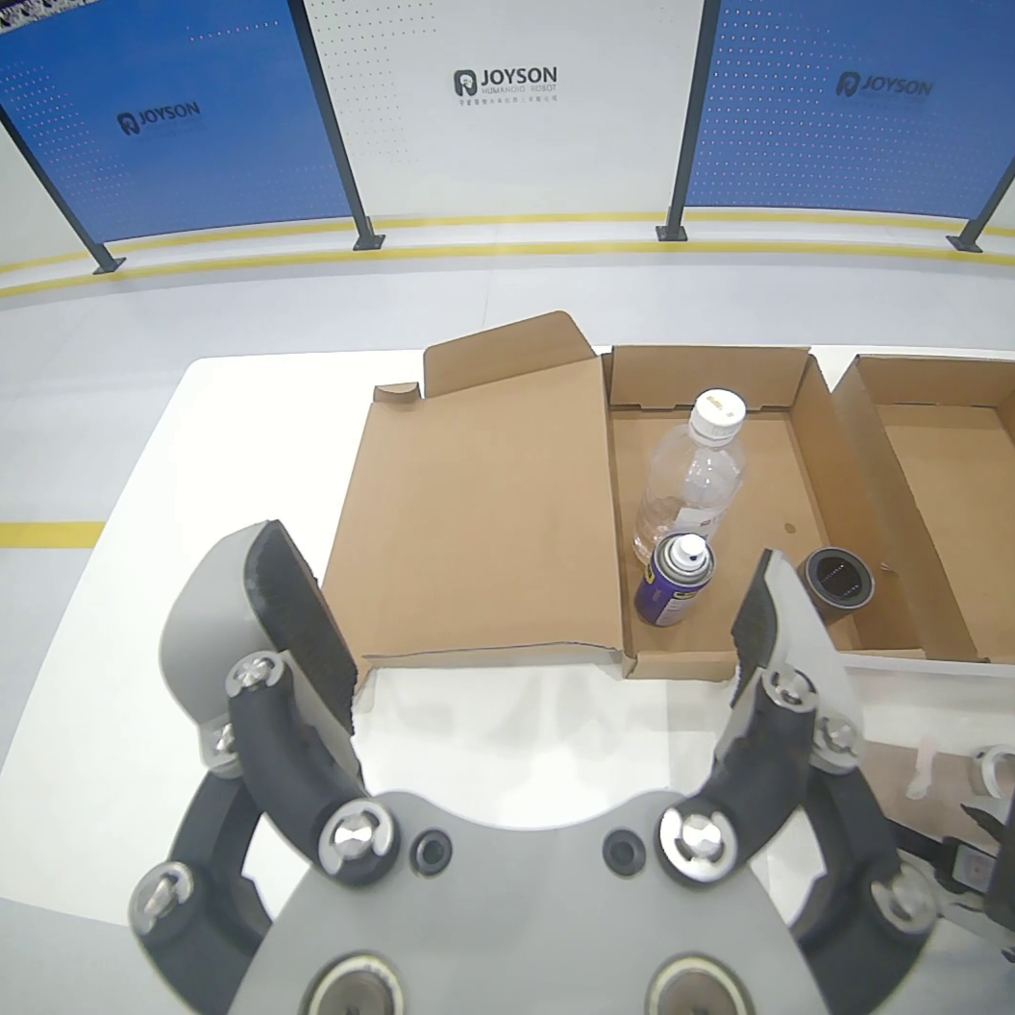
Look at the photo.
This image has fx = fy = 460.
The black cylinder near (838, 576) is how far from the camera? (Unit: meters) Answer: 0.350 m.
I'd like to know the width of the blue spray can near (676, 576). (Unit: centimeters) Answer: 3.9 cm.
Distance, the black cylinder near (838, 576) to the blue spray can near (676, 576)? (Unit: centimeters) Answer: 14.4 cm.
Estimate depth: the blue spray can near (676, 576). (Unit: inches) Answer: 12.4 in.
